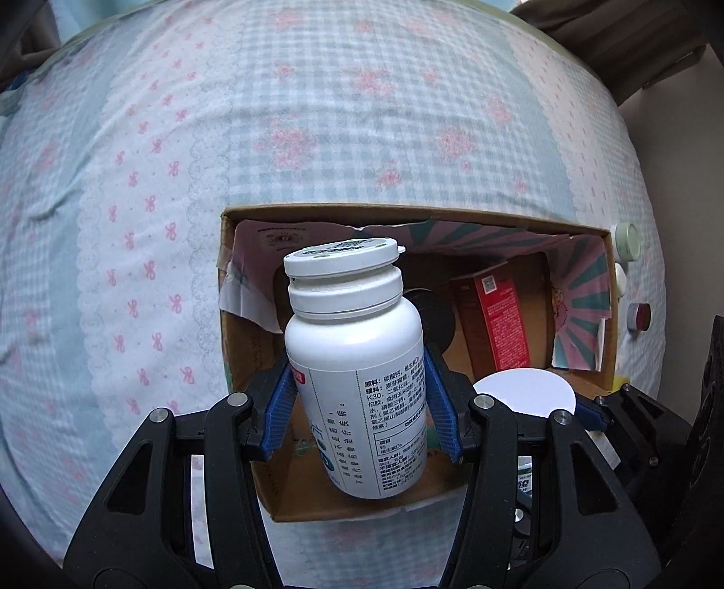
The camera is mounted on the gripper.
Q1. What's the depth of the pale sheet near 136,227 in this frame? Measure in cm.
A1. 18.5 cm.

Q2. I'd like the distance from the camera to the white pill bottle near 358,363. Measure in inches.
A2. 3.0 in.

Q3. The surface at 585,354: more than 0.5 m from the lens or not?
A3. No.

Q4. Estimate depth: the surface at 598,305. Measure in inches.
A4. 7.9 in.

